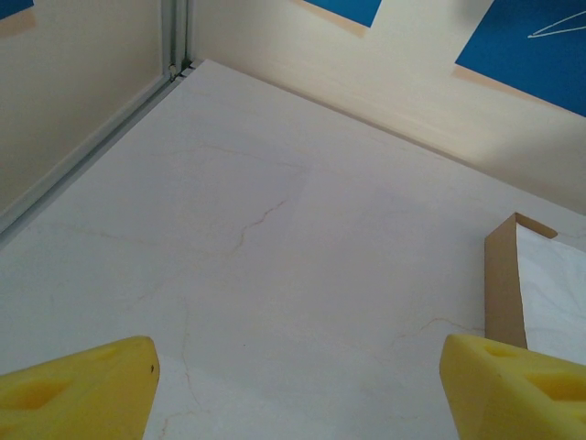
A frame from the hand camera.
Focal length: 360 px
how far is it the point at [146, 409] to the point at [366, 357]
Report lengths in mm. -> 275
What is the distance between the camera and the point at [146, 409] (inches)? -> 3.5
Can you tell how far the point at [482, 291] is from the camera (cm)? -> 41.7
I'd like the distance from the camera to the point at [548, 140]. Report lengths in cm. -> 52.0
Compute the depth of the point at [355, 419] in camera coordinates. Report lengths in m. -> 0.295
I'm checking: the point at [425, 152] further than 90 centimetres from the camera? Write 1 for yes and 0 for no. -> 0
